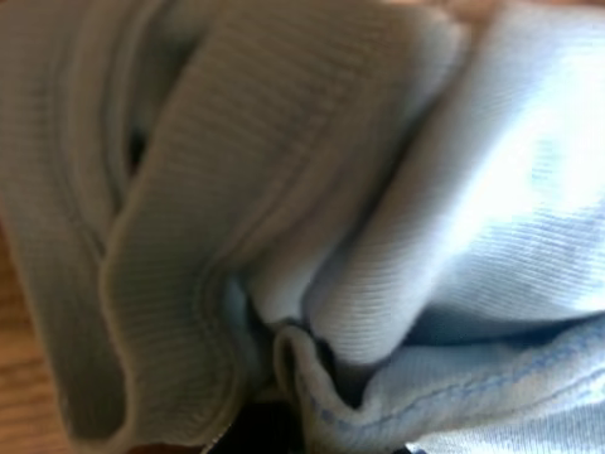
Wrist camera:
1. Measured from the camera, is the spot at pixel [477, 153] farther than the spot at pixel [47, 362]?
No.
2. Quick one: depth of the spot at pixel [593, 23], in mm?
~63mm.
3. Estimate the real-world distance between the spot at pixel [362, 347] and the spot at pixel [378, 139]. Use mm.
~39mm.
4. Distance of the spot at pixel [362, 347] from the lens, in mm?
~77mm.
5. What's the range from the camera to the spot at pixel [378, 139], in mm?
~65mm.
6. Guess how far the spot at pixel [374, 401] is from the lens. Use mm.
~80mm.
